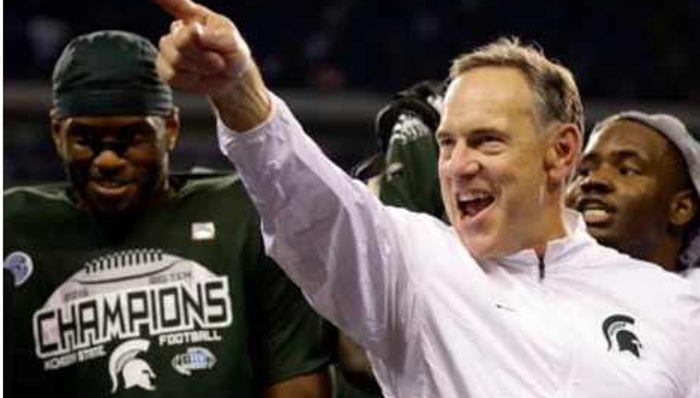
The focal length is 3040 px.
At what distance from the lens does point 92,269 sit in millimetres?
7987

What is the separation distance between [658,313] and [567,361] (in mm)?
439

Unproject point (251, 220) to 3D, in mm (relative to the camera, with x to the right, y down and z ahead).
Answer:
(-258, 55, 7989)

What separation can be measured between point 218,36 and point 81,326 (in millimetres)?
1943

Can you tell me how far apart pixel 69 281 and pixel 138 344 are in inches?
9.8

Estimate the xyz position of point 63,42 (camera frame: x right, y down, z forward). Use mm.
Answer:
(-752, -411, 8001)

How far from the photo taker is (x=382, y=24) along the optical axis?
26.7ft

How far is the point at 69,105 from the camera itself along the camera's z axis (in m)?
7.92

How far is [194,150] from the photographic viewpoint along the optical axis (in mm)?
8001

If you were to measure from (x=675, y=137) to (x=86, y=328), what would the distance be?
1632mm

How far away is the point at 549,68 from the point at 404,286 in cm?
85

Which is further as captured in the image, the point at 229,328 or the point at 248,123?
the point at 229,328

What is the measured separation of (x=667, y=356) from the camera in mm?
7663

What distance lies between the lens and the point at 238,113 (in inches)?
252

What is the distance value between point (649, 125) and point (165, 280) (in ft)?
4.45

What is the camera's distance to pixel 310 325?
26.0 feet

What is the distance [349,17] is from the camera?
815cm

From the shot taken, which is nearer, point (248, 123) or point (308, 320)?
point (248, 123)

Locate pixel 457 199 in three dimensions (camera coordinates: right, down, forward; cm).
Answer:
(27, 0, 753)

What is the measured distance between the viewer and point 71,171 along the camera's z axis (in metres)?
7.96
